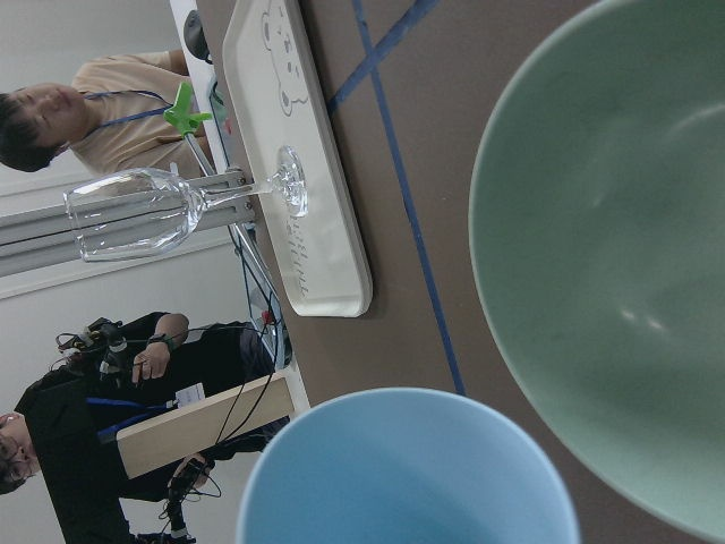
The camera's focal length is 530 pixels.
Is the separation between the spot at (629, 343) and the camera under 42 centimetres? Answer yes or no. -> yes
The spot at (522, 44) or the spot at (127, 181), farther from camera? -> The spot at (127, 181) is the more distant one.
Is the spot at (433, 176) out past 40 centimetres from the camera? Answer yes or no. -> no
